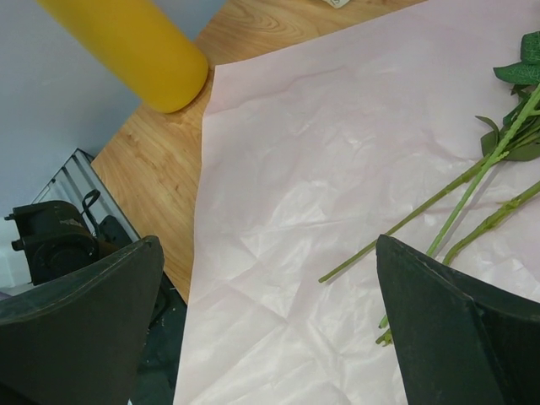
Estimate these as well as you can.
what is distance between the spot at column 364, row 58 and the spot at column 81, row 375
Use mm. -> That's roughly 462 mm.
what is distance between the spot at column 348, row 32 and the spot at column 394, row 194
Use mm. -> That's roughly 244 mm.
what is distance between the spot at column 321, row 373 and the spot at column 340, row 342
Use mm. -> That's roughly 33 mm.
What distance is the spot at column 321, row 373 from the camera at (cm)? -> Somewhere near 33.2 cm.
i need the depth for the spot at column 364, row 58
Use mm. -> Roughly 446 mm.
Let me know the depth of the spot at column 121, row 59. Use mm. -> 482 mm from the camera.
